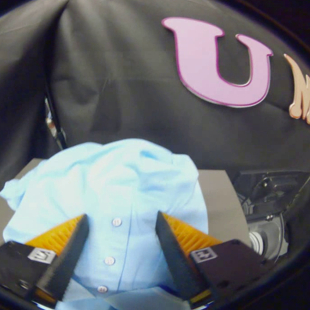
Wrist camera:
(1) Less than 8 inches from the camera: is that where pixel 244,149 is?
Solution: Nope.
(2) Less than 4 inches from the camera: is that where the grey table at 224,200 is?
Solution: Nope.
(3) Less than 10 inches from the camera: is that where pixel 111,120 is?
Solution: Nope.
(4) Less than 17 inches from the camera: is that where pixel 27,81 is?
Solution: Yep.
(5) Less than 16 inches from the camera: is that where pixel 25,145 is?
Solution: Yep.
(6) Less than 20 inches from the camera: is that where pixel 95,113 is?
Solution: Yep.
